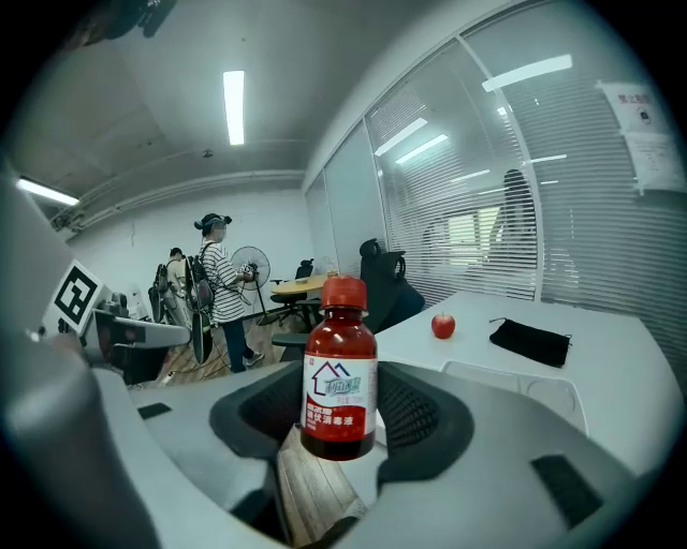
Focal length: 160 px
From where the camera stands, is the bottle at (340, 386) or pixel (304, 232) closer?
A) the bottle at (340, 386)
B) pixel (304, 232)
A)
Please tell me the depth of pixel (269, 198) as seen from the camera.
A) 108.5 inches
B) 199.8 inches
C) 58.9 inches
A)
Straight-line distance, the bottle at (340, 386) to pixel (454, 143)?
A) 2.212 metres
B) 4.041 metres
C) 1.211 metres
C)
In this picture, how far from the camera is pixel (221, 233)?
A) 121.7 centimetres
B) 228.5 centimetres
A)
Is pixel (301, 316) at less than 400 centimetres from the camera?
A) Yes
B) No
A)
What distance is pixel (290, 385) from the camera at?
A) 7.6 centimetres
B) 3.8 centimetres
A)
